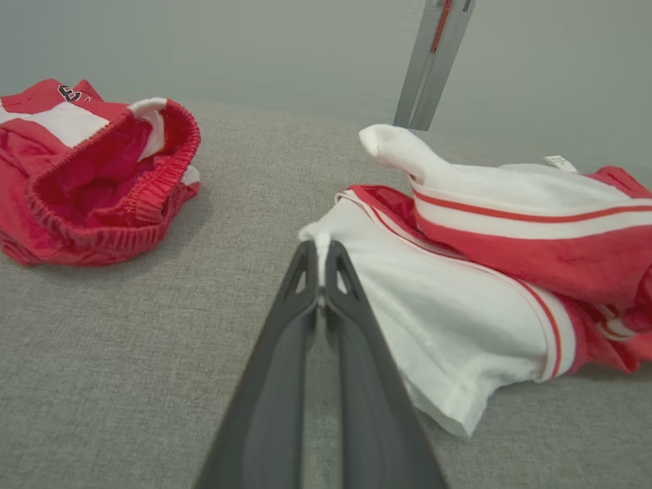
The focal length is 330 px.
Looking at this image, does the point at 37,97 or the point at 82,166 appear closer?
the point at 82,166

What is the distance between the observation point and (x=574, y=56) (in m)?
0.61

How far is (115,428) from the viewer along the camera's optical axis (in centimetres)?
13.7

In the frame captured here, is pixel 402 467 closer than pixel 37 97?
Yes

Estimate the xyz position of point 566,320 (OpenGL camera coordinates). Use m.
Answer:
(0.107, -0.034, -0.151)

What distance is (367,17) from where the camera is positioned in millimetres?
577

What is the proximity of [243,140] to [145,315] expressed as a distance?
0.20 metres

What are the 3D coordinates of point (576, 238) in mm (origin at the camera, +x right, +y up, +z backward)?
(112, 3, -152)

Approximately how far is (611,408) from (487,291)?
105mm

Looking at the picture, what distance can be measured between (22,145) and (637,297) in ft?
1.07

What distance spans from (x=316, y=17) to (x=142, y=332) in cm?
61.5

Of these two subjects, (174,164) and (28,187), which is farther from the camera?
(174,164)

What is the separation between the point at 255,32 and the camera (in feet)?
1.94

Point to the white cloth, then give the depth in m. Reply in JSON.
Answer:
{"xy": [453, 312], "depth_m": 0.133}

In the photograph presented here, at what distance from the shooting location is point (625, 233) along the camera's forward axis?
14.2cm

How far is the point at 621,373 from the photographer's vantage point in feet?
0.61

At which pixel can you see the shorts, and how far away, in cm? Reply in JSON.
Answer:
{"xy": [79, 184], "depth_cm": 17.2}

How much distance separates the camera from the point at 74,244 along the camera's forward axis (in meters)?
0.16

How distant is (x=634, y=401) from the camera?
0.18 meters
